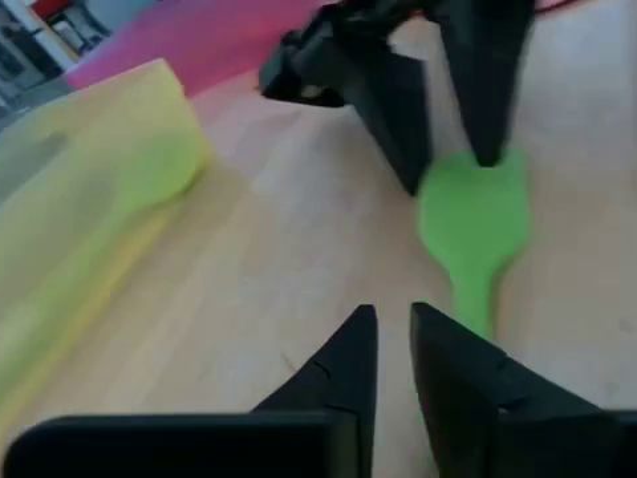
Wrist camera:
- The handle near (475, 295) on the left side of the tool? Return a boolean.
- false
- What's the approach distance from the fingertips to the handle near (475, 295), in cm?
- Estimated 1.2cm.
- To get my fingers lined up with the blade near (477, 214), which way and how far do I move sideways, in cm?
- 3.2cm right, more or less.
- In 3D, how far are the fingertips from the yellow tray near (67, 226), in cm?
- 18.6cm away.
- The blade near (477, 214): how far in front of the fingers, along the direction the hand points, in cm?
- Something like 4.0cm.
